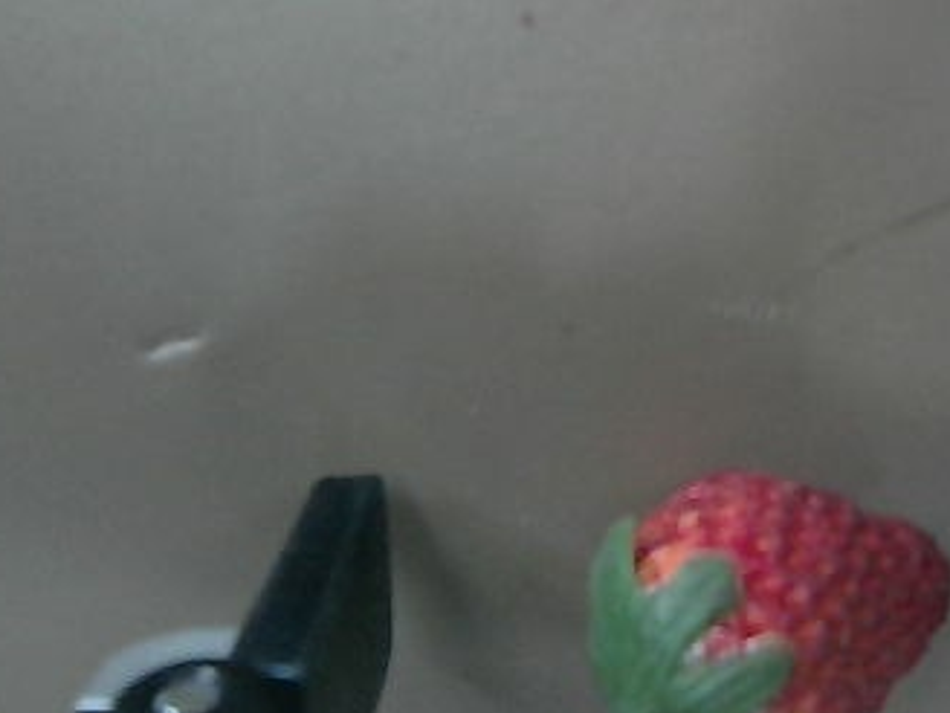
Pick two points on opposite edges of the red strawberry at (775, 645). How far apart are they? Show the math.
True size ≈ 3.3 cm
Edge pixels: (609, 534), (876, 712)
Apparent size = sqrt((876 - 609)^2 + (712 - 534)^2) = 321 px
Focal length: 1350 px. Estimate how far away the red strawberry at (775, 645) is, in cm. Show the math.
Distance from the camera = focal length * true size / apparent size = 1350 * 3.3 / 321 = 13.9 cm
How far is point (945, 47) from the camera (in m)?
0.13
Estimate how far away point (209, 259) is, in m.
0.14
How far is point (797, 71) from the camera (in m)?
0.13
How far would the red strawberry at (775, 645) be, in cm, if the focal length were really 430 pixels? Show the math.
Distance from the camera = focal length * true size / apparent size = 430 * 3.3 / 321 = 4.4 cm
